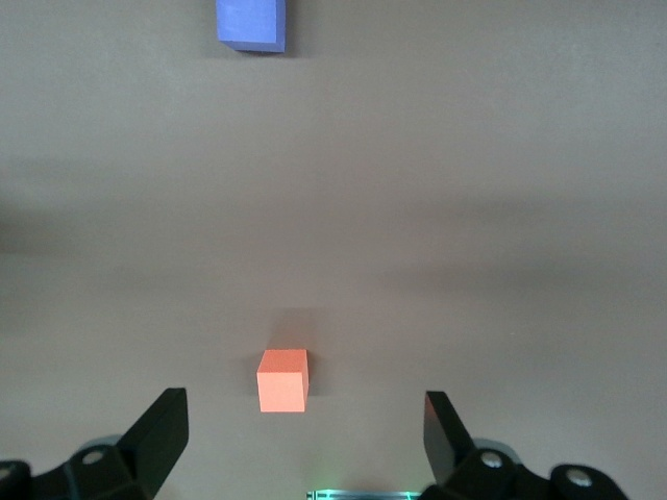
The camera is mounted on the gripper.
### The blue block, left of the hand or right of it?
left

### Tell me whether the jaws would still fall short of the blue block once pushed 10 centimeters along their axis. True or false?
true

### on the wrist cam picture how far up or down is the blue block from where the fingers aim
25.5 centimeters up

